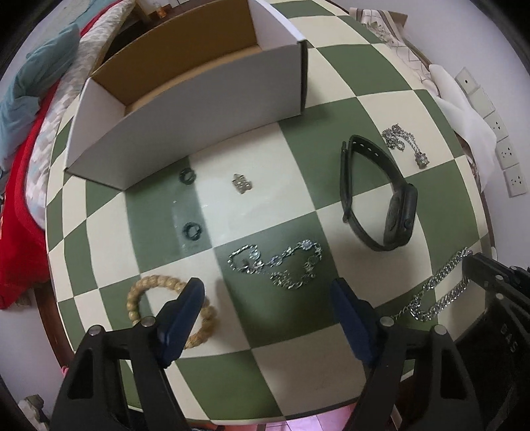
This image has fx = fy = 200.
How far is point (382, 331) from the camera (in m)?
0.062
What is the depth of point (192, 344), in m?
0.133
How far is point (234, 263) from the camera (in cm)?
13.8
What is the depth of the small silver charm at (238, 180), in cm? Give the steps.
Actual size ≈ 1.5 cm
Endpoints: (233, 175), (248, 190)
Size in pixels = √((248 − 233)² + (190 − 175)²) = 21 px
Distance from the camera = focal length × actual size / size in pixels = 200 × 1.5 / 21 = 14.3 cm
